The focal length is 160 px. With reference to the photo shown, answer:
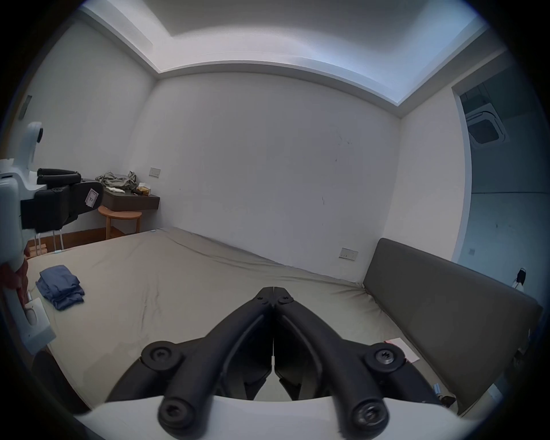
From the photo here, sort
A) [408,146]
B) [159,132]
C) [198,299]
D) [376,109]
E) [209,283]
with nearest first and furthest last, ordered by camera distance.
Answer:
1. [198,299]
2. [209,283]
3. [408,146]
4. [376,109]
5. [159,132]

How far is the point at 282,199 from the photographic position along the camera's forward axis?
1.403 m

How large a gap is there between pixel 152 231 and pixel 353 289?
5.962 ft

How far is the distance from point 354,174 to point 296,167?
1.772ft

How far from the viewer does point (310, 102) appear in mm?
1302

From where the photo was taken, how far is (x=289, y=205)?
140.3 centimetres

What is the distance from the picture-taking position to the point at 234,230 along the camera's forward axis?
145.3 centimetres

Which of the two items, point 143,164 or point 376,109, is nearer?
point 376,109

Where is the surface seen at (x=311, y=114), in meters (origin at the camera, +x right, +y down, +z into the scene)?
(0.346, -1.012, 1.315)

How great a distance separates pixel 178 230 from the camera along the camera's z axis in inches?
55.79

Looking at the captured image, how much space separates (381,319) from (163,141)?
2.594 meters

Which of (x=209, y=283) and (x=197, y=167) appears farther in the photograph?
(x=197, y=167)

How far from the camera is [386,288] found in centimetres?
99.3

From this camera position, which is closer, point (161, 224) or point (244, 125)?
point (244, 125)

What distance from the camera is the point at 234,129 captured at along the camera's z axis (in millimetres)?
1376

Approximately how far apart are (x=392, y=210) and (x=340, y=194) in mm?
555

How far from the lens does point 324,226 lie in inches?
55.01

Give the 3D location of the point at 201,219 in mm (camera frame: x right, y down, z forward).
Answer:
(-714, -6, 1470)

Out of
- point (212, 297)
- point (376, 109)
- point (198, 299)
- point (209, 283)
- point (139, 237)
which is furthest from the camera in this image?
point (376, 109)

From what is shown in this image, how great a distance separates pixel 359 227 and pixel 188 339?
4.883 ft

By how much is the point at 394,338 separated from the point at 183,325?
1.071 m

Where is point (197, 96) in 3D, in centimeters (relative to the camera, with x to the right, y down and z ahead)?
(-88.1, -140.1, 135.9)

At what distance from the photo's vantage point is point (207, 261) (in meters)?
1.051
